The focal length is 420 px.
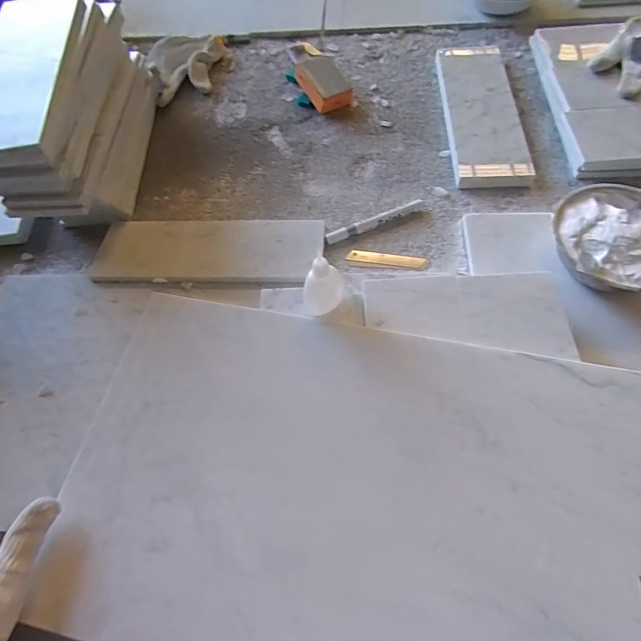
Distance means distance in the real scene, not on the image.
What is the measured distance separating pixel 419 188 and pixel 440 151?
0.256ft

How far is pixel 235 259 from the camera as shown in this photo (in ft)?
1.778

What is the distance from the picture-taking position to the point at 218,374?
41.6 centimetres

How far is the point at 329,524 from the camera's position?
1.160 feet

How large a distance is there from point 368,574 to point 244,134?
2.022ft

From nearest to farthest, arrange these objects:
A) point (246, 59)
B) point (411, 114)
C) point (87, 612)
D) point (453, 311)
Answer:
1. point (87, 612)
2. point (453, 311)
3. point (411, 114)
4. point (246, 59)

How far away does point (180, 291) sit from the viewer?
1.753 feet

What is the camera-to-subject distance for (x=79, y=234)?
23.34 inches

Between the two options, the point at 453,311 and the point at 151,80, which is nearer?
the point at 453,311

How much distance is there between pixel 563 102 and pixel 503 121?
0.082 meters

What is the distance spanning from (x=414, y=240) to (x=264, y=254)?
199 millimetres

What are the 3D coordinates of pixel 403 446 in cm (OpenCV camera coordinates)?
(7.3, 11.2, 37.6)

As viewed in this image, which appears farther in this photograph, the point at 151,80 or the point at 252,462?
the point at 151,80

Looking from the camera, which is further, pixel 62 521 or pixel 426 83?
pixel 426 83

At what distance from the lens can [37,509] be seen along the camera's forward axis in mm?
338

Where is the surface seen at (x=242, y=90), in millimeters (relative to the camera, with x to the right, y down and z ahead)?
(-133, -392, 722)

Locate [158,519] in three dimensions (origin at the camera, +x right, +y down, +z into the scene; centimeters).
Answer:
(-13.7, 16.9, 35.9)

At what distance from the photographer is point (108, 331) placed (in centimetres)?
51.6

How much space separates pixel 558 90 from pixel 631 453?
1.745 ft

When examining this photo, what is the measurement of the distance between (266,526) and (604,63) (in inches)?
30.21

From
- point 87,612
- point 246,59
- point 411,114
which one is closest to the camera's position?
point 87,612

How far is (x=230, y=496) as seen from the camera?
1.204ft

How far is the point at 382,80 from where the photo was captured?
0.709 metres
